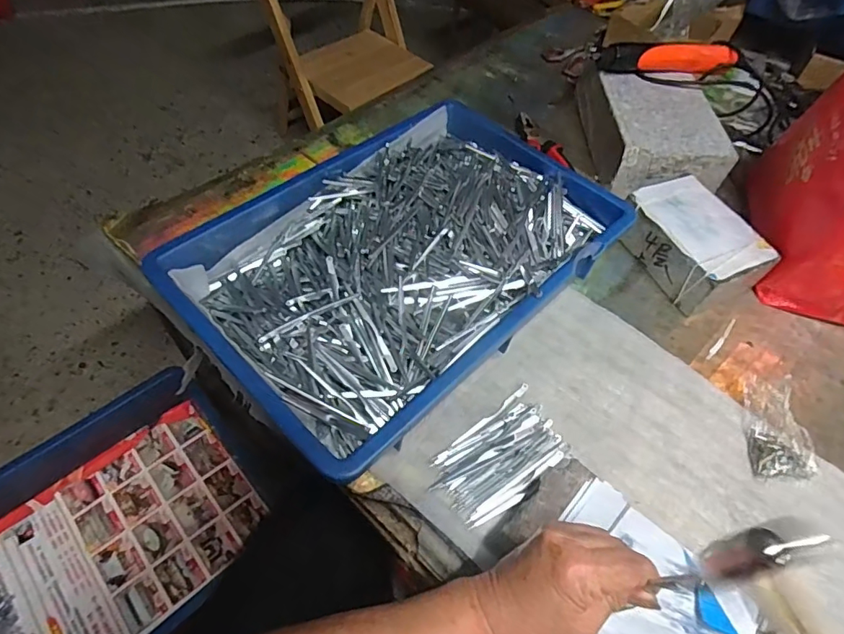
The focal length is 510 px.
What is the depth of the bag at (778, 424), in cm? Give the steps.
Endpoints: (781, 376), (796, 479)
True span ≈ 9.9 cm
Span in the image = √((796 − 781)² + (479 − 376)²) = 104 px
Depth = focal length × true span / span in the image = 510 × 9.9 / 104 = 48.5 cm
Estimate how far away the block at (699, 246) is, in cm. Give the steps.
Endpoints: (636, 189), (741, 294)
True span ≈ 17.5 cm
Span in the image = √((741 − 636)² + (294 − 189)²) = 148 px
Depth = focal length × true span / span in the image = 510 × 17.5 / 148 = 60.3 cm
